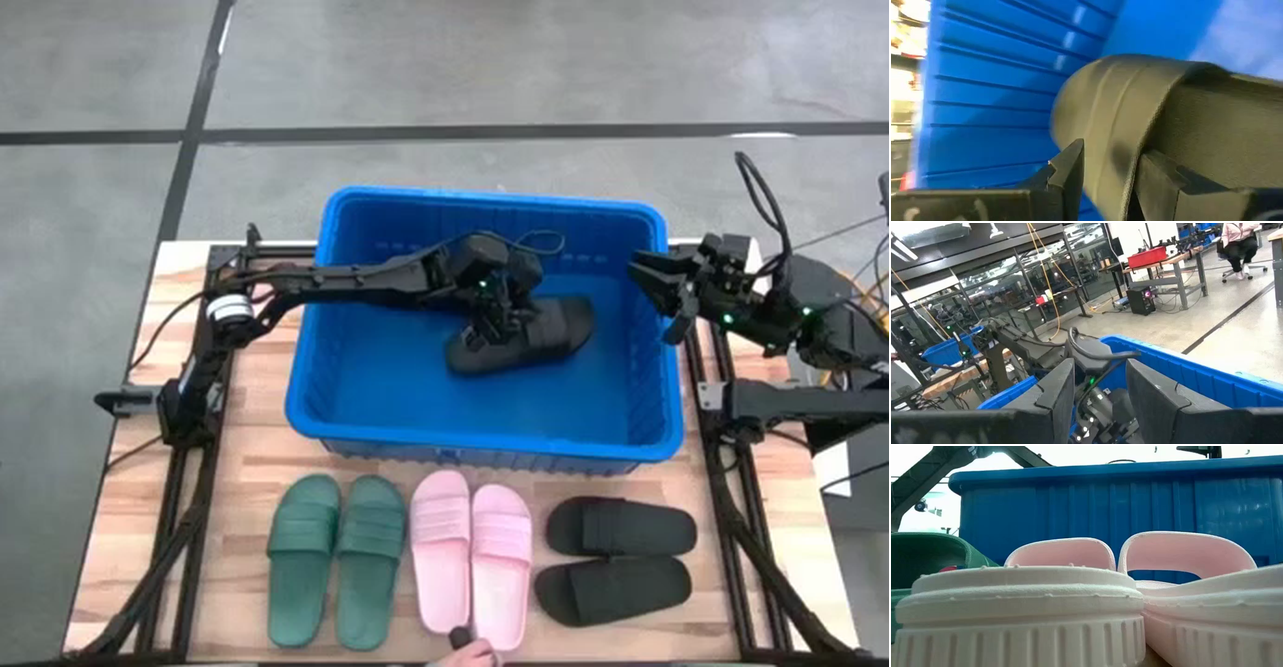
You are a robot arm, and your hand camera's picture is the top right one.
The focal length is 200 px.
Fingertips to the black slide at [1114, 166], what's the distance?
The black slide at [1114, 166] is 0.012 m away.
